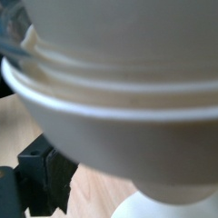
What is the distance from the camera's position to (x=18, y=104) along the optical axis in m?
0.43

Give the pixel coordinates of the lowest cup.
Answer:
[177, 136]

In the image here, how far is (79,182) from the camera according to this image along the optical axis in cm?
24.4

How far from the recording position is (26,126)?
35.6 centimetres

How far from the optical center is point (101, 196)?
0.22 m

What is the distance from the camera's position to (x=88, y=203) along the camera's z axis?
0.22 meters

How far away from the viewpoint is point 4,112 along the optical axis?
0.42m

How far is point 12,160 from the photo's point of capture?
30.2 cm
